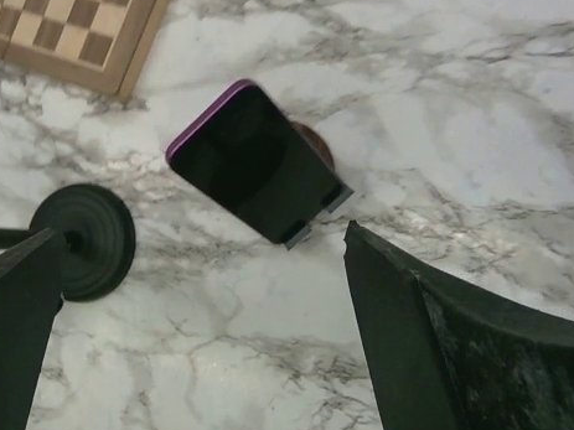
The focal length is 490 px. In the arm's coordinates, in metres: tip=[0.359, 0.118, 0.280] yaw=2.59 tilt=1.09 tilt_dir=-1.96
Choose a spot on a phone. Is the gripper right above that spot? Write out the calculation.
Phone: pixel (241, 151)
Where the gripper would land: (311, 254)
Gap right in the picture ≈ -0.025 m
Gap up in the picture ≈ 0.060 m
Picture right, in the arm's axes = (cos(yaw), sin(yaw)) = (cos(2.59), sin(2.59)) = (-0.852, 0.524)
Picture up, in the arm's axes = (-sin(yaw), cos(yaw)) = (-0.524, -0.852)
Move = gap right × picture right + gap up × picture up = -0.025 × (-0.852, 0.524) + 0.060 × (-0.524, -0.852) = (-0.010, -0.064) m
Target = tip + move = (0.359, 0.118) + (-0.010, -0.064) = (0.349, 0.054) m
Length of the move = √((-0.010)² + (-0.064)²) = 0.065 m
Lined up (within 0.02 m)? 0.065 ≥ 0.02, so no
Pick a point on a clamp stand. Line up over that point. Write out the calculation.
Clamp stand: pixel (92, 218)
Where the gripper would land: (311, 254)
Gap right in the picture ≈ -0.199 m
Gap up in the picture ≈ 0.036 m
Picture right, in the arm's axes = (cos(yaw), sin(yaw)) = (cos(2.59), sin(2.59)) = (-0.852, 0.524)
Picture up, in the arm's axes = (-sin(yaw), cos(yaw)) = (-0.524, -0.852)
Move = gap right × picture right + gap up × picture up = -0.199 × (-0.852, 0.524) + 0.036 × (-0.524, -0.852) = (0.151, -0.135) m
Target = tip + move = (0.359, 0.118) + (0.151, -0.135) = (0.510, -0.017) m
Length of the move = √(0.151² + (-0.135)²) = 0.203 m
Lined up to begin with (within 0.02 m)? 0.203 ≥ 0.02, so no
